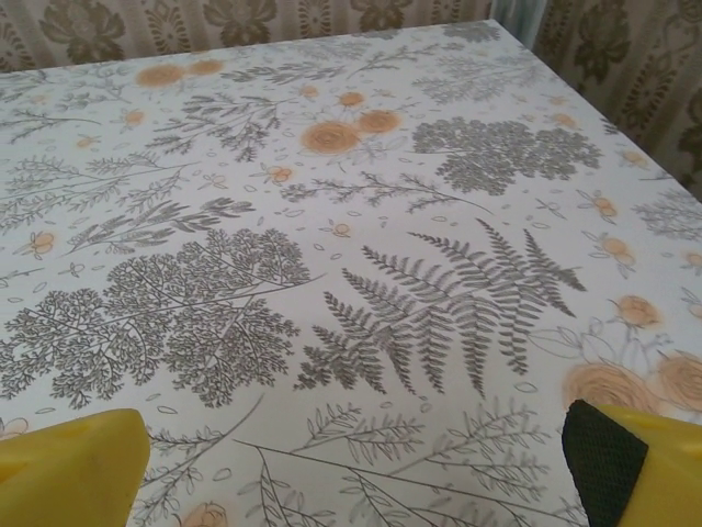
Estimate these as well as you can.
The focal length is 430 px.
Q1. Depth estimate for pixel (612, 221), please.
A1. 25.9cm.

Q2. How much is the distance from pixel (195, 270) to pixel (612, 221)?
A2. 24.7cm.

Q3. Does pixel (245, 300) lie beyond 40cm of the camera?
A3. No.

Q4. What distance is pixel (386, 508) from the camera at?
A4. 16.0cm.

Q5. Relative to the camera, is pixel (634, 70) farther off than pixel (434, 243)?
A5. Yes.

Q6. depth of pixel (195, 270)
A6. 23.5cm.

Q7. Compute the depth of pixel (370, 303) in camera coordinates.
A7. 22.0cm.

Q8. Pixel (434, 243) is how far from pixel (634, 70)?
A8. 24.5cm.

